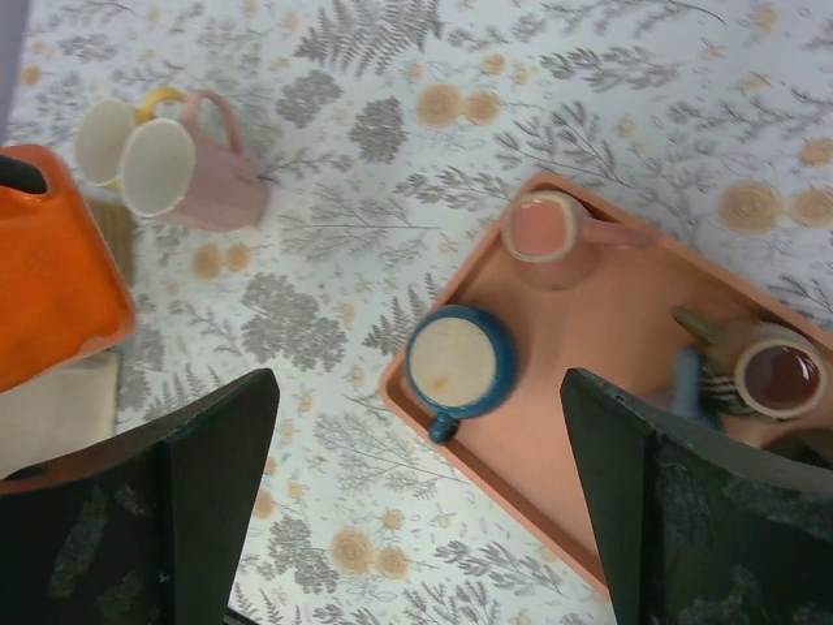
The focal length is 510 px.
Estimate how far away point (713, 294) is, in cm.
35.6
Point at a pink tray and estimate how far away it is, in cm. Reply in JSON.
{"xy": [608, 326], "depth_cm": 38.3}
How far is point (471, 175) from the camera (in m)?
0.439
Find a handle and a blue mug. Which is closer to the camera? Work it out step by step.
Handle: at (163, 94), depth ~ 44.8 cm
Blue mug: at (496, 389), depth ~ 34.6 cm
Comparison: 34.6 < 44.8
Closer: blue mug
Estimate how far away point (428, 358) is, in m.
0.361
